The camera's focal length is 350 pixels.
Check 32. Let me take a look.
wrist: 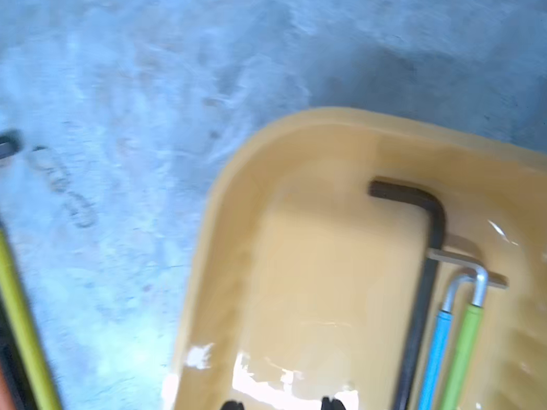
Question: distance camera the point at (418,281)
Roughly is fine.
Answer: 18 cm

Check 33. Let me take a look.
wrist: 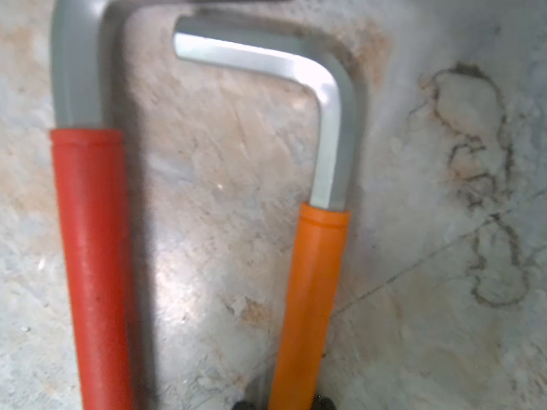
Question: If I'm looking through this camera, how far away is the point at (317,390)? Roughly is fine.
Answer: 9 cm

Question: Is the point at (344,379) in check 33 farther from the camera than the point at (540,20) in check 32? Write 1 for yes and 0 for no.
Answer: 0

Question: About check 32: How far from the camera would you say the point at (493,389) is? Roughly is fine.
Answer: 18 cm

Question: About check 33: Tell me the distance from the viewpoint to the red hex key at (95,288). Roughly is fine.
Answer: 7 cm

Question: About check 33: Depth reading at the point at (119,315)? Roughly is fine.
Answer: 8 cm

